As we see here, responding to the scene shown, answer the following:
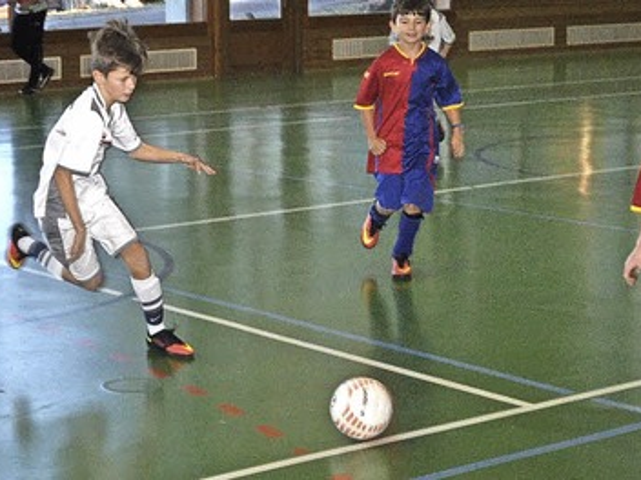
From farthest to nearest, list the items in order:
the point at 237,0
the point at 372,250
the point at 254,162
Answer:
1. the point at 237,0
2. the point at 254,162
3. the point at 372,250

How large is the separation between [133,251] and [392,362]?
1.45 meters

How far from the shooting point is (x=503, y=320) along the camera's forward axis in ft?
32.3

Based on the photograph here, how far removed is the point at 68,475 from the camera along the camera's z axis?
6923mm

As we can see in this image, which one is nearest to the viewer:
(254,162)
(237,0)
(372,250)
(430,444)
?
(430,444)

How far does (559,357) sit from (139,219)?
5.24 metres

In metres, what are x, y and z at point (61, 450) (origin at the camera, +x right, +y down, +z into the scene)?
(-1.11, 0.90, 7.26)

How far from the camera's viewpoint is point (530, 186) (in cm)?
1500

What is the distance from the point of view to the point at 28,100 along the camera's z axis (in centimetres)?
2313

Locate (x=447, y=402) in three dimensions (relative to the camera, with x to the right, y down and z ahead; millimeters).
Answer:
(590, 761, 8038)

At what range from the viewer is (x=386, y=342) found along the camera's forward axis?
9.33 m

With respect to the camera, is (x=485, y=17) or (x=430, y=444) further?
(x=485, y=17)

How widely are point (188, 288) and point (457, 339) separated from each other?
6.93 ft

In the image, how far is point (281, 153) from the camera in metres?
17.3

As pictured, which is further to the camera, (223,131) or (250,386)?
(223,131)

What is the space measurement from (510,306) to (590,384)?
187cm

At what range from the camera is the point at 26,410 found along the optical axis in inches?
311

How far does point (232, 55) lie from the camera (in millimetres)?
27074

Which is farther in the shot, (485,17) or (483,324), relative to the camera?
(485,17)

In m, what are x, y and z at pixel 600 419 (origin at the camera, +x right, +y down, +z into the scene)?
(1.25, 0.81, 7.77)

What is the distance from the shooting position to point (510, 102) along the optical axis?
2249 centimetres

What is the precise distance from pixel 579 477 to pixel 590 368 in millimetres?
1850

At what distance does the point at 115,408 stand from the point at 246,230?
5.05m
